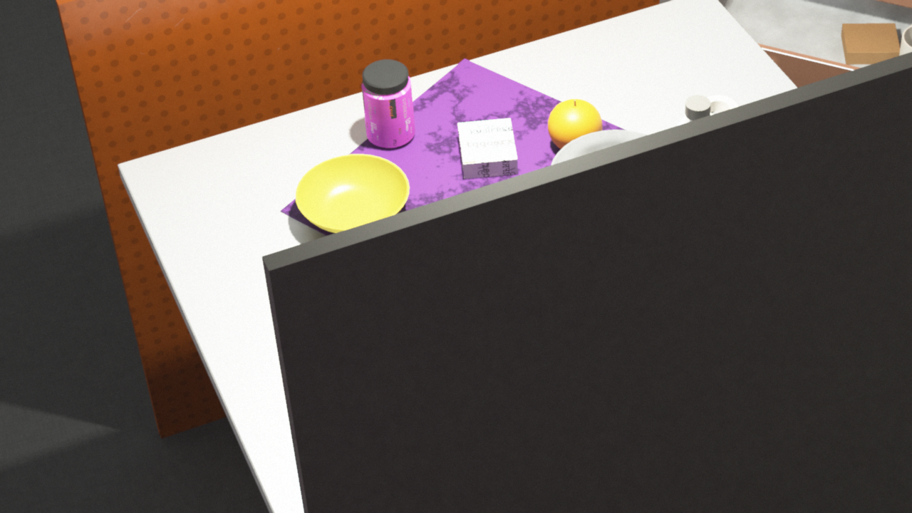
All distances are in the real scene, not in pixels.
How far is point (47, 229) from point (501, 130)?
1410 mm

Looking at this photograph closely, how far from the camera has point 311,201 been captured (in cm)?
253.6

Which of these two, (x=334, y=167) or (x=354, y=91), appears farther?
(x=354, y=91)

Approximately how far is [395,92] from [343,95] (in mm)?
403

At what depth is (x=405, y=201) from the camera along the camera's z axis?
2492 millimetres

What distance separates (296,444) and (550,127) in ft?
3.080

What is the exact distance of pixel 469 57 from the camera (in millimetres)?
3010

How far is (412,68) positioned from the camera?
297.7 cm

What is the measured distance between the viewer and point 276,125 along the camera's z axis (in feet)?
8.812

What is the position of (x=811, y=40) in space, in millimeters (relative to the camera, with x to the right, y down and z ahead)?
(656, -399, 3439)

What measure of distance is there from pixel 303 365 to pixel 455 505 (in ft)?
0.997

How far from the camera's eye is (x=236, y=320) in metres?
2.403

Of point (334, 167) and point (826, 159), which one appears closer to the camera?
point (826, 159)

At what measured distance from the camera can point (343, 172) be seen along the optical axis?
257.0 cm

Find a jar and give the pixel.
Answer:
(387, 103)

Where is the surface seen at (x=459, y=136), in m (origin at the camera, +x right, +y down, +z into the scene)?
(0.004, -0.168, 2.612)

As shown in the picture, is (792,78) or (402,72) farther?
(792,78)

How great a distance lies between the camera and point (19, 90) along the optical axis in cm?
403.5

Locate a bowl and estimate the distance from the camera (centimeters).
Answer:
[351,192], 256.4 centimeters
